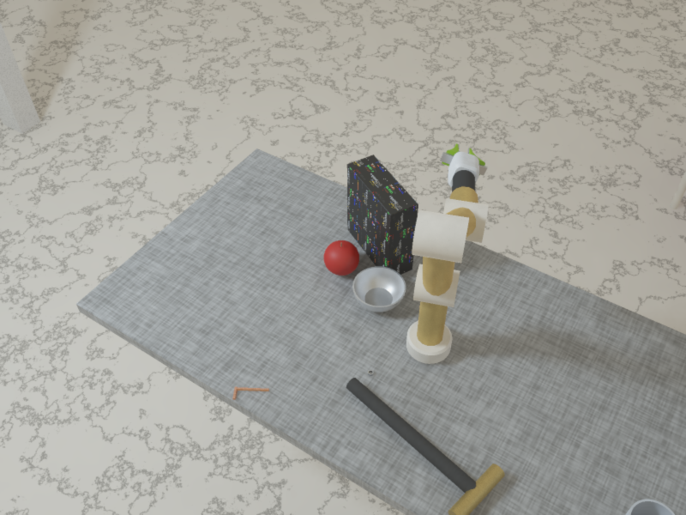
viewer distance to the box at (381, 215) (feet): 4
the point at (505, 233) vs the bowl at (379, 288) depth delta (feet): 4
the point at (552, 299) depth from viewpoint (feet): 5
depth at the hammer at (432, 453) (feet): 4
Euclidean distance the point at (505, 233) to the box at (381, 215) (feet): 4
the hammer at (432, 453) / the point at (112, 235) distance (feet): 6
